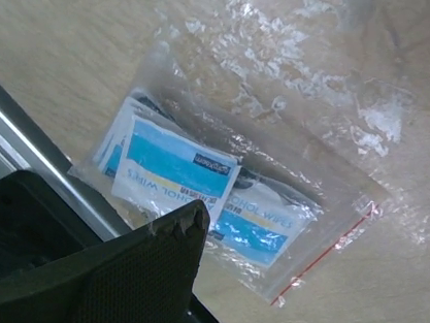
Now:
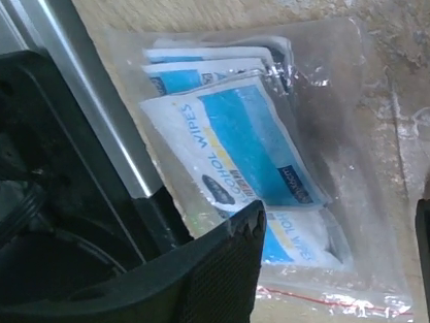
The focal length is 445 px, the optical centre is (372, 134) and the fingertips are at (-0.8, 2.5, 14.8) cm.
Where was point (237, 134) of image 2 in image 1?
[158, 160]
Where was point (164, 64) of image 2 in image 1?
[106, 153]
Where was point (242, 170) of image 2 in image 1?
[186, 184]
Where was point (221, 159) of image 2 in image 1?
[169, 187]
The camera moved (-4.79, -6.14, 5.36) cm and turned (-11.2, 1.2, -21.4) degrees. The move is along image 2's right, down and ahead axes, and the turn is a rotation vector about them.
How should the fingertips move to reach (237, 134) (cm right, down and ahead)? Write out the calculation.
Same point in image 1: (158, 160)
Lens distortion: small
With the camera's turn undone = (158, 160) rotated by (11.2, -1.2, 21.4) degrees = (163, -11)
Parallax in y = -11 - 134 = -145 px
Pixels from centre = -11 - 134 = -145 px
Depth = (focal length * move down - pixels from centre * move ahead) / parallax = (445 * (-6.14) - (-145) * 5.36) / (-145) = (-2732.3 - (-777.2)) / (-145) = -1955.1 / (-145) = 13.5 cm
Right of the camera = (x - centre x) * depth / focal length = (237 - 372) * 13.5 / 445 = -4.1 cm
Down from the camera = (y - centre y) * depth / focal length = (134 - 134) * 13.5 / 445 = 0.0 cm
From the fingertips = (right, down, depth) - fingertips = (-4.1, 0.0, 13.5) - (-0.8, 2.5, 14.8) = (-3.3, -2.5, -1.3) cm
Between the fingers? no
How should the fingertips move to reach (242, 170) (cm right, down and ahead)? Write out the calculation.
Same point in image 1: (186, 184)
Lens distortion: small
With the camera's turn undone = (186, 184) rotated by (11.2, -1.2, 21.4) degrees = (183, 24)
Parallax in y = 24 - 170 = -146 px
Pixels from centre = 24 - 134 = -110 px
Depth = (focal length * move down - pixels from centre * move ahead) / parallax = (445 * (-6.14) - (-110) * 5.36) / (-146) = (-2732.3 - (-589.6)) / (-146) = -2142.7 / (-146) = 14.7 cm
Right of the camera = (x - centre x) * depth / focal length = (242 - 372) * 14.7 / 445 = -4.3 cm
Down from the camera = (y - centre y) * depth / focal length = (170 - 134) * 14.7 / 445 = 1.2 cm
From the fingertips = (right, down, depth) - fingertips = (-4.3, 1.2, 14.7) - (-0.8, 2.5, 14.8) = (-3.5, -1.3, -0.1) cm
Between the fingers? maybe
